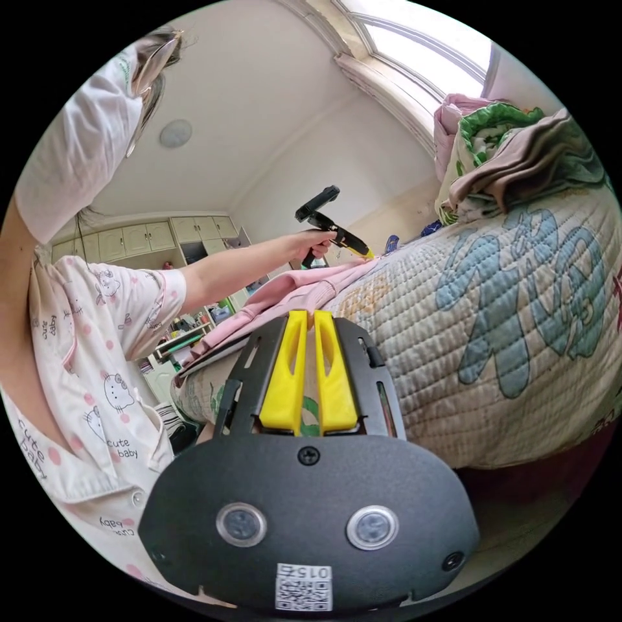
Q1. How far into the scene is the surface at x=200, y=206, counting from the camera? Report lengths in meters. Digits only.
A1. 3.62

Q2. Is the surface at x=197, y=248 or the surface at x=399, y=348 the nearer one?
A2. surface at x=399, y=348

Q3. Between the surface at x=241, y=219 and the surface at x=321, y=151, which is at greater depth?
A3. surface at x=241, y=219

